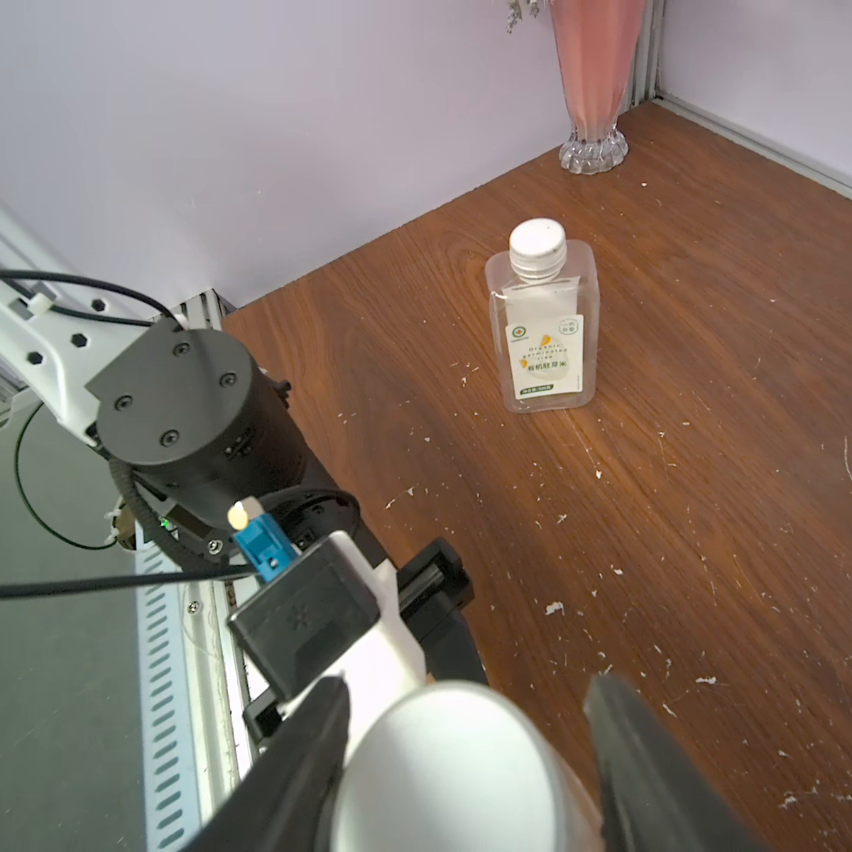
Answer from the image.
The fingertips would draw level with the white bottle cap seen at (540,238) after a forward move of 29.3 centimeters.
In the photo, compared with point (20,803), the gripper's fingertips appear higher.
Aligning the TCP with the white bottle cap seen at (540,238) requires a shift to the right.
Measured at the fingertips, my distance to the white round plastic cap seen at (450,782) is 2.1 centimeters.
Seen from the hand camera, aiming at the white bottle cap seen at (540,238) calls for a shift up.
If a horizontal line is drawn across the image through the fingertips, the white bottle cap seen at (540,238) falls above it.
